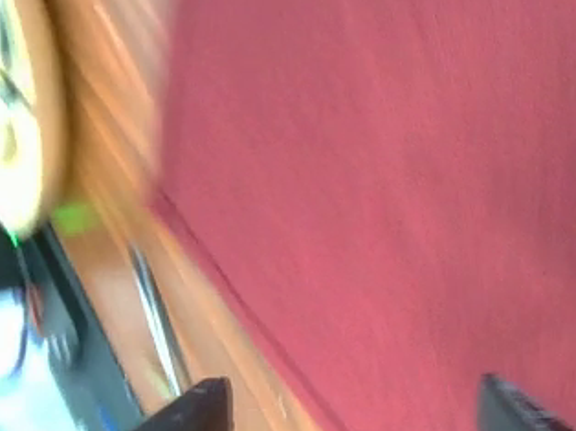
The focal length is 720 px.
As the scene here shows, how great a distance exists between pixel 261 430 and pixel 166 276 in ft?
0.325

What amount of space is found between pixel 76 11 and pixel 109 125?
2.43 inches

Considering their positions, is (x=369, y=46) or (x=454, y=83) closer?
(x=454, y=83)

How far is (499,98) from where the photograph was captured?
17.7cm

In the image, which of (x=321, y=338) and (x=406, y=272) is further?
(x=321, y=338)

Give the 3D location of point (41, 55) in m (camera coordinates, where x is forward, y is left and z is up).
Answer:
(0.412, 0.131, 0.084)

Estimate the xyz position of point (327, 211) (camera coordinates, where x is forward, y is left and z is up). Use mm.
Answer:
(247, -14, 1)

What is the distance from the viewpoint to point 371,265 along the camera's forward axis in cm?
23.2

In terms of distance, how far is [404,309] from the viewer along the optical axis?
22.2cm

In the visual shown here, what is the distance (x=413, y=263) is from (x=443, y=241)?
1.6 cm

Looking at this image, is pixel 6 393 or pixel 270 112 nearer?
pixel 270 112

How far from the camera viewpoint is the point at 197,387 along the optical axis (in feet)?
0.445

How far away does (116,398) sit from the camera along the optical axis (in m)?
0.482

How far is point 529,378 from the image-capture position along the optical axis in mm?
184

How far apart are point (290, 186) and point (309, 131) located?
0.080 feet

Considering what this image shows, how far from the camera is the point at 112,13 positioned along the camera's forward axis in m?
0.367

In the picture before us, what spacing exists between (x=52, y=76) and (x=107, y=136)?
4.9 centimetres

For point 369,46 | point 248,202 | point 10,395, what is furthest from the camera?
point 10,395

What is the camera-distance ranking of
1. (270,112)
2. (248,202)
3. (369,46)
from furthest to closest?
(248,202) → (270,112) → (369,46)

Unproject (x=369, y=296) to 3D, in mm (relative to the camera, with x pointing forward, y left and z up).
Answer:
(237, -27, -27)

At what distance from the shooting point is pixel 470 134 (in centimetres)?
18.7

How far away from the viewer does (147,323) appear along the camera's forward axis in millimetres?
415

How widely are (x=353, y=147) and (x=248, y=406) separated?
0.156 metres
